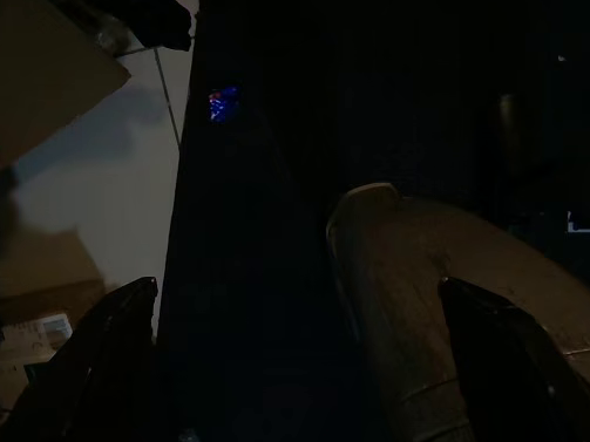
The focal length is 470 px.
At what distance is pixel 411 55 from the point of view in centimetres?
60.1

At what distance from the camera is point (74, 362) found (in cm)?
7.3

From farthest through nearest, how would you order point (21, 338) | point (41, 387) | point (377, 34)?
point (377, 34) → point (21, 338) → point (41, 387)

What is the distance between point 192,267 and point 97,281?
0.119 metres

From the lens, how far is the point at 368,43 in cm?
59.5

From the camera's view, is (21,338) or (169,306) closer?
(21,338)

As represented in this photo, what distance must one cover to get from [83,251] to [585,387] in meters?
0.576

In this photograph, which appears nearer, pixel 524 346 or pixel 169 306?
pixel 524 346

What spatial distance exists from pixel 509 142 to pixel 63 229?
56.7cm

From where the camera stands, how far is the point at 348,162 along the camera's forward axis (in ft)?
2.032

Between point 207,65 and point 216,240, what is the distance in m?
0.224

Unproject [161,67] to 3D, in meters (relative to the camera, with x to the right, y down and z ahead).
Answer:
(-0.165, -0.190, 0.575)

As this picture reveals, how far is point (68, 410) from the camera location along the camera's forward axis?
6.4 centimetres

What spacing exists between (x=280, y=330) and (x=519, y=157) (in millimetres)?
376

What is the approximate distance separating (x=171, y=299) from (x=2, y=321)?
0.198 m

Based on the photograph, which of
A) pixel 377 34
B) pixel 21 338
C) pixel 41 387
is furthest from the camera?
pixel 377 34

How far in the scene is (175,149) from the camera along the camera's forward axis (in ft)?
1.923

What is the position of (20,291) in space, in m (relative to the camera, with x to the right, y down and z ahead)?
(-0.336, 0.086, 0.546)

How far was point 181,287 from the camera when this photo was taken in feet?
1.971

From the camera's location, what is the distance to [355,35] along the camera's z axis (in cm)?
59.2

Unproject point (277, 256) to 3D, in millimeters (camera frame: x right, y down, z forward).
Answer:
(-24, 46, 614)

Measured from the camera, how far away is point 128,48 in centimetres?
57.5

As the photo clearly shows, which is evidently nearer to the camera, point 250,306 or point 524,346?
point 524,346
